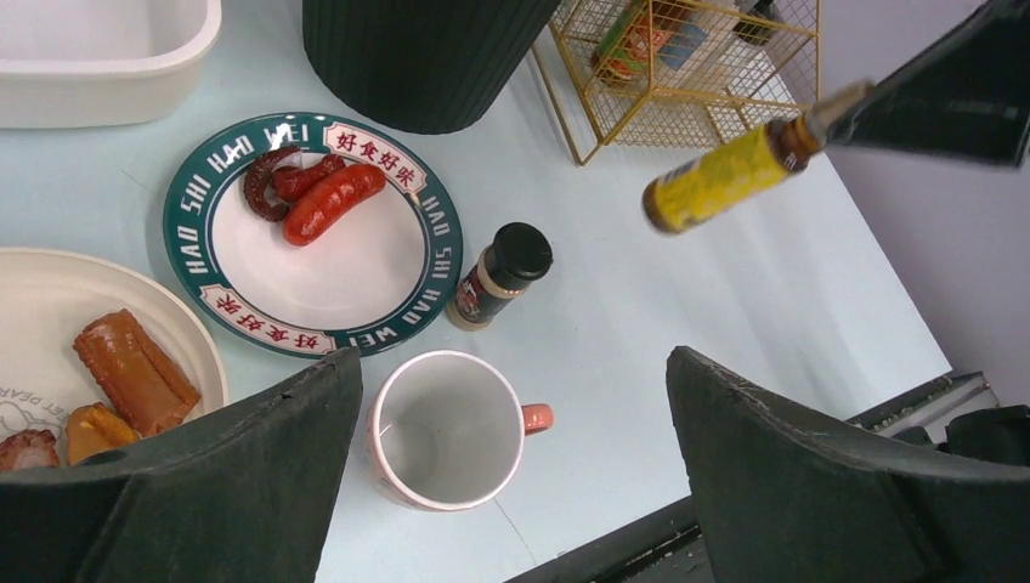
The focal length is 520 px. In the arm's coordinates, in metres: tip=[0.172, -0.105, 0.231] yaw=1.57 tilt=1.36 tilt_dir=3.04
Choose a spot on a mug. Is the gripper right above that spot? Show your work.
Mug: at (452, 424)
Going straight down, the gripper lands at: (370, 468)
Gap right in the image ≈ 0.042 m
Gap up in the image ≈ 0.024 m
Image right, in the arm's axes = (cos(yaw), sin(yaw)) = (cos(1.57), sin(1.57)) = (0.001, 1.000)
Image up, in the arm's axes = (-sin(yaw), cos(yaw)) = (-1.000, 0.001)
Move = gap right * image right + gap up * image up = 0.042 * (0.001, 1.000) + 0.024 * (-1.000, 0.001) = (-0.024, 0.042) m
New position = tip + move = (0.172, -0.105) + (-0.024, 0.042) = (0.148, -0.063) m
Length of the move = sqrt((-0.024)^2 + 0.042^2) = 0.048 m
Lined up (within 0.02 m)? 0.048 >= 0.02, so no
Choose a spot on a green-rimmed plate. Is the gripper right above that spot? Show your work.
Green-rimmed plate: at (352, 290)
Going straight down, the gripper lands at: (370, 468)
Gap right in the image ≈ -0.028 m
Gap up in the image ≈ 0.121 m
Image right, in the arm's axes = (cos(yaw), sin(yaw)) = (cos(1.57), sin(1.57)) = (0.001, 1.000)
Image up, in the arm's axes = (-sin(yaw), cos(yaw)) = (-1.000, 0.001)
Move = gap right * image right + gap up * image up = -0.028 * (0.001, 1.000) + 0.121 * (-1.000, 0.001) = (-0.121, -0.028) m
New position = tip + move = (0.172, -0.105) + (-0.121, -0.028) = (0.051, -0.133) m
Length of the move = sqrt((-0.121)^2 + (-0.028)^2) = 0.124 m
Lined up (within 0.02 m)? 0.124 >= 0.02, so no
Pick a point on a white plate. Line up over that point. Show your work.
White plate: at (62, 288)
Going straight down, the gripper lands at: (370, 468)
Gap right in the image ≈ -0.187 m
Gap up in the image ≈ 0.086 m
Image right, in the arm's axes = (cos(yaw), sin(yaw)) = (cos(1.57), sin(1.57)) = (0.001, 1.000)
Image up, in the arm's axes = (-sin(yaw), cos(yaw)) = (-1.000, 0.001)
Move = gap right * image right + gap up * image up = -0.187 * (0.001, 1.000) + 0.086 * (-1.000, 0.001) = (-0.086, -0.187) m
New position = tip + move = (0.172, -0.105) + (-0.086, -0.187) = (0.086, -0.292) m
Length of the move = sqrt((-0.086)^2 + (-0.187)^2) = 0.206 m
Lined up before moving (within 0.02 m)? 0.206 >= 0.02, so no
